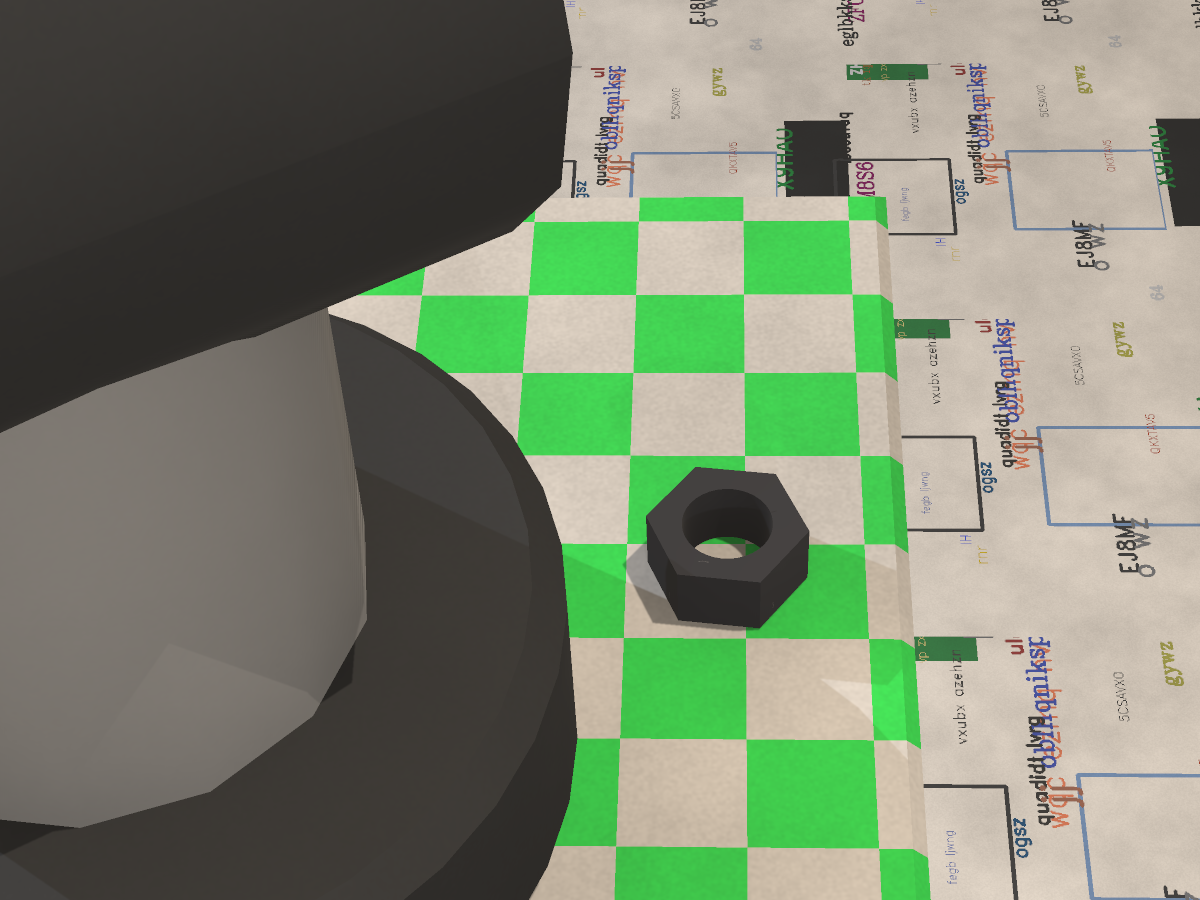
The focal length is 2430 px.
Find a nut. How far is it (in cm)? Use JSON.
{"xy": [727, 515], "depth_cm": 33.7}
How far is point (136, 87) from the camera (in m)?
0.19
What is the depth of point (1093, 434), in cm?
120.5
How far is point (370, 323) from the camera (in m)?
0.37
